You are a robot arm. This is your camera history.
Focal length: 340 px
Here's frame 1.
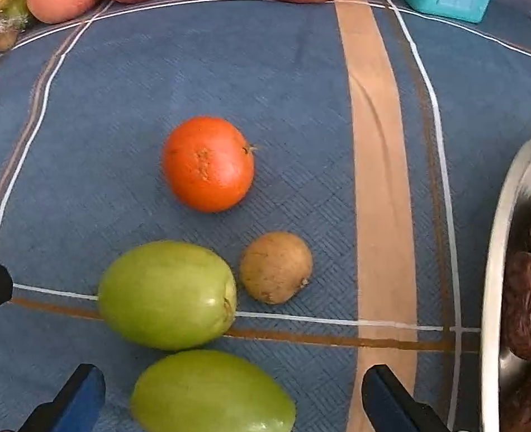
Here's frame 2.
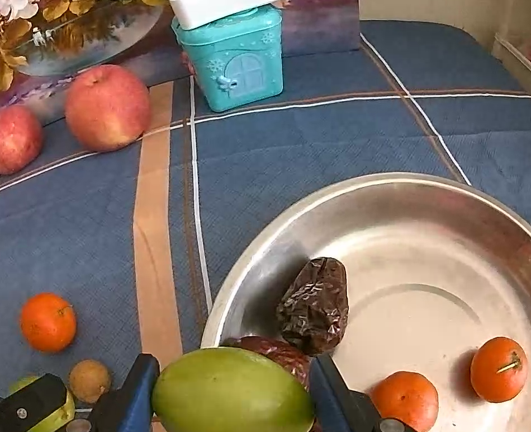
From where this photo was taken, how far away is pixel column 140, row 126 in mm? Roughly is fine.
The depth is 273 millimetres.
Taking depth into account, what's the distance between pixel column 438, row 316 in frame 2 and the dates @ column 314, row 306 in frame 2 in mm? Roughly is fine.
Somewhere around 84 millimetres.
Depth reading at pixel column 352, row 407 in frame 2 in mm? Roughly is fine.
The camera is 79 millimetres from pixel column 352, row 407 in frame 2.
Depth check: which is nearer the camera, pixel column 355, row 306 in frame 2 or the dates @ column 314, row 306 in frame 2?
Going with the dates @ column 314, row 306 in frame 2.
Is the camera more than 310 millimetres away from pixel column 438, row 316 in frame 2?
no
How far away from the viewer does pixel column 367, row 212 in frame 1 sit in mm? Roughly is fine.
Somewhere near 142 millimetres.
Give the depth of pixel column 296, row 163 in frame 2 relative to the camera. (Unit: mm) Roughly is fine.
I'd say 245 millimetres.
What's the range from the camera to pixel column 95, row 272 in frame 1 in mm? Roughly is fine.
Approximately 137 millimetres.
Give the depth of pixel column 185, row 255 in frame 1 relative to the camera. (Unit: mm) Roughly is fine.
Close to 108 millimetres.
